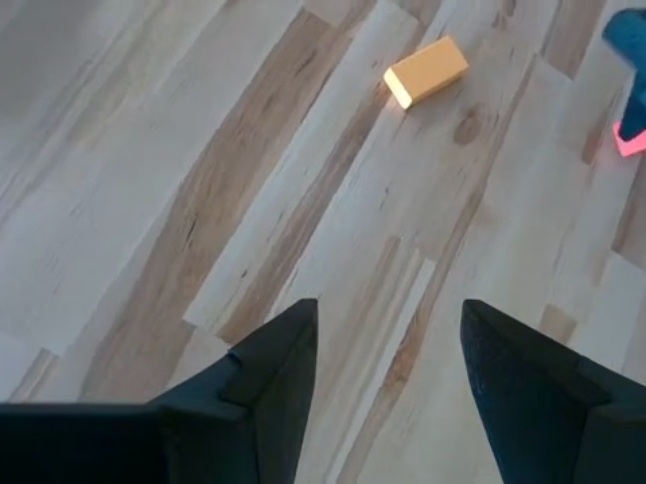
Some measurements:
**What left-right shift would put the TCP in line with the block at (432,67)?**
From here, 4.4 centimeters right.

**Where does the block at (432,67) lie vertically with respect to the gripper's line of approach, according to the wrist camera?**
It's 6.9 centimeters up.

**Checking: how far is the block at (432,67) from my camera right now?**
31.7 centimeters or so.

